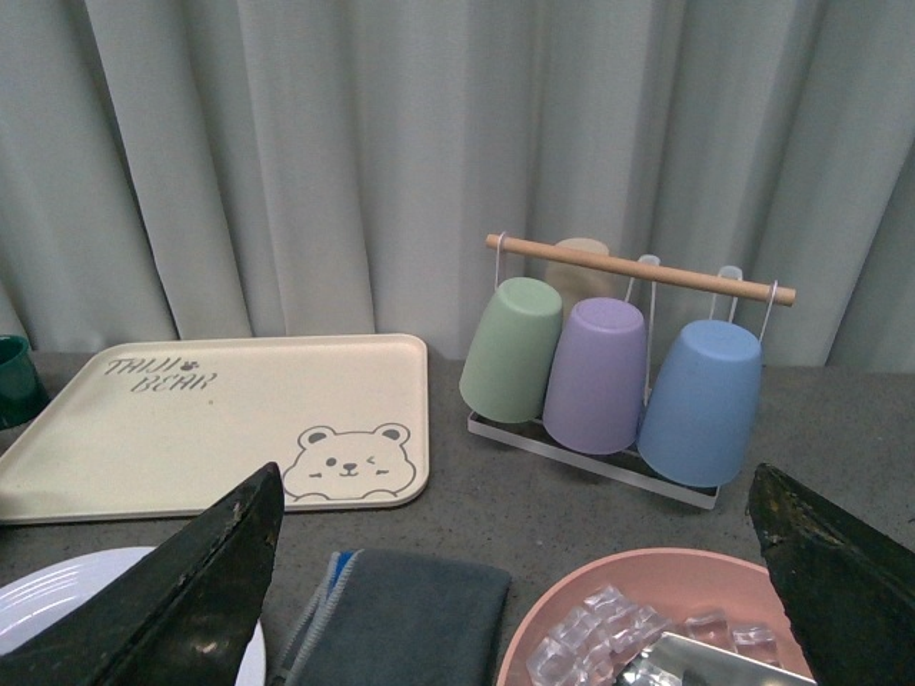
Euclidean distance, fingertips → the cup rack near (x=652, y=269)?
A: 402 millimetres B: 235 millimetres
A
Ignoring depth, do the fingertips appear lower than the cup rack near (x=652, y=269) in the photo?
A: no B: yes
B
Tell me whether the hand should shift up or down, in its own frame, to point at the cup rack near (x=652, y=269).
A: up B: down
B
